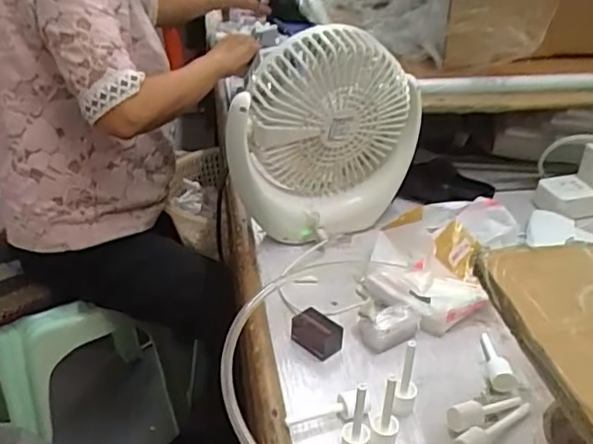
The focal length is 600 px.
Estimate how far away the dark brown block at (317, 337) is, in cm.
50.5
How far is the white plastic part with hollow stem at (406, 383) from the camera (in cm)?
43.3
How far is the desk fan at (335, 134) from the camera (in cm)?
60.9
